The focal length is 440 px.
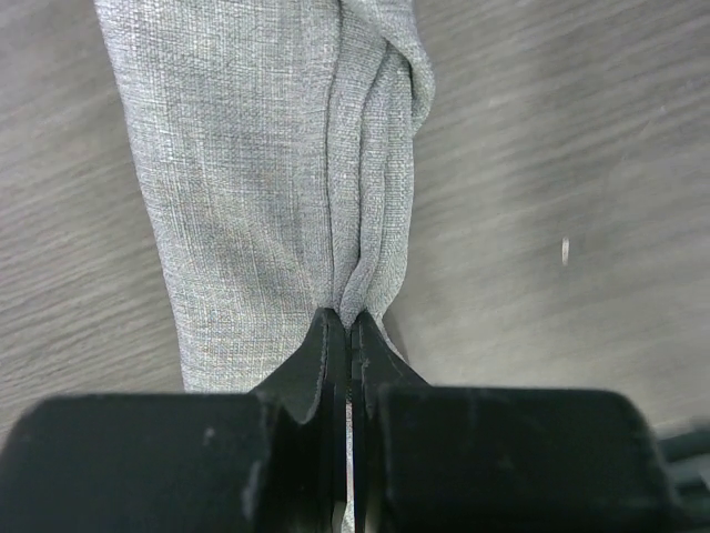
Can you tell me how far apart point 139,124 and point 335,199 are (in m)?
0.066

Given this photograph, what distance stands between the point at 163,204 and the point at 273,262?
0.134 ft

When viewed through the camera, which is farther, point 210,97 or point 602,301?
point 602,301

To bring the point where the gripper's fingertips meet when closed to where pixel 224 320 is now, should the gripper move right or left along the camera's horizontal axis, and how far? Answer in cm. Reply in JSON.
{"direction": "left", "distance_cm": 4.5}

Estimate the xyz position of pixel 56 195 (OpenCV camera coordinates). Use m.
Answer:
(-0.106, -0.026, 0.152)

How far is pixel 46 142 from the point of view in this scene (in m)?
0.145

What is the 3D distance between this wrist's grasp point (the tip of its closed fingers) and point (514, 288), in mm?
64

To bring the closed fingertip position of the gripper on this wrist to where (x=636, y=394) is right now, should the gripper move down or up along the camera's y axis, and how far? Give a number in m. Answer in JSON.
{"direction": "down", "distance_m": 0.034}

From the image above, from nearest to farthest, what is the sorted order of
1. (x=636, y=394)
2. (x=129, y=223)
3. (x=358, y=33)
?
1. (x=358, y=33)
2. (x=129, y=223)
3. (x=636, y=394)

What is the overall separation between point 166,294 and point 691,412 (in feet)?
0.717

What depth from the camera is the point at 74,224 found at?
0.510ft

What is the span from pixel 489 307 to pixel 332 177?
0.254 feet

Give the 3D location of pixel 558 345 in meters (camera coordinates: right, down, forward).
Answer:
(0.079, 0.030, 0.170)

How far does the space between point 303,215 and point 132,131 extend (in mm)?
60

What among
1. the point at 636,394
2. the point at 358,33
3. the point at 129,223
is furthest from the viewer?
the point at 636,394

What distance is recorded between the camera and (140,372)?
0.584ft

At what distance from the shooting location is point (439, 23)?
13.1 centimetres

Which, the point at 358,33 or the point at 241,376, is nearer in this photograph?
the point at 358,33

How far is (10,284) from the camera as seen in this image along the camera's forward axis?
0.165 metres

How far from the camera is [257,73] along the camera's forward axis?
133mm

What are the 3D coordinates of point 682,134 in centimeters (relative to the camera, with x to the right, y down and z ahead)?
(10.7, -4.4, 14.1)

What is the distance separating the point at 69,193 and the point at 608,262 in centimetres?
19.4

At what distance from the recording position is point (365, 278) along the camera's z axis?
0.140m

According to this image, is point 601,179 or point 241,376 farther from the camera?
point 241,376

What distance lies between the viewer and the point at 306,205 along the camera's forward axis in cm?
14.3

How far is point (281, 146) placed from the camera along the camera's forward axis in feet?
0.457

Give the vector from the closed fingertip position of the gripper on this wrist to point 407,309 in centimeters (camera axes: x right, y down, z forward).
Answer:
(2.3, -0.3, 1.6)
